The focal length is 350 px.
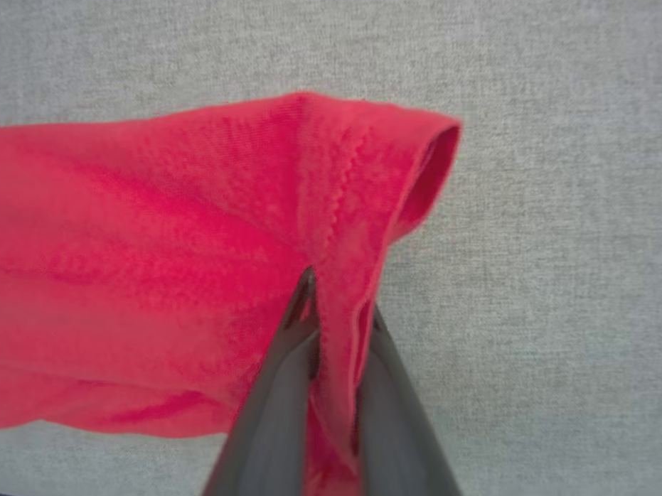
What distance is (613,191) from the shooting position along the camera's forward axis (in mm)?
125

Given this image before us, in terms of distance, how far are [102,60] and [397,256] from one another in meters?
0.140

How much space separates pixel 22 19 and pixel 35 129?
0.167ft

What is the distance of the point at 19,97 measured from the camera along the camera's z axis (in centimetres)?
13.6

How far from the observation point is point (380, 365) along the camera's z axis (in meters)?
0.073

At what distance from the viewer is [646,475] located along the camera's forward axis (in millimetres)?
134

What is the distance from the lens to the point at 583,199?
12.6 cm

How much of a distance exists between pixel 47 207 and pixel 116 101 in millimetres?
50

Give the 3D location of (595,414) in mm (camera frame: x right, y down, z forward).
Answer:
(100, 63, 133)

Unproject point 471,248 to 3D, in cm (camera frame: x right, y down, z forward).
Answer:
(5.1, 0.0, 12.9)

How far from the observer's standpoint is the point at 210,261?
0.429 ft

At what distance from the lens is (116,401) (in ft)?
0.472

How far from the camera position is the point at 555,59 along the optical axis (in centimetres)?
12.5

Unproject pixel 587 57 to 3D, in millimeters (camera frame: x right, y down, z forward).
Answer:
(92, -68, 124)

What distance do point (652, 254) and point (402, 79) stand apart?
4.32 inches

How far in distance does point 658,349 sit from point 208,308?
0.168 metres

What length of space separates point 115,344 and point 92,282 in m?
0.027

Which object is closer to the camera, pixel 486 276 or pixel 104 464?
pixel 486 276

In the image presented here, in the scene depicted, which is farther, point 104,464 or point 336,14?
point 104,464

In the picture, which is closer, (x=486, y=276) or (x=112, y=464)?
(x=486, y=276)

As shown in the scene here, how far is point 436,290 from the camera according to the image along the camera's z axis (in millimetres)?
131
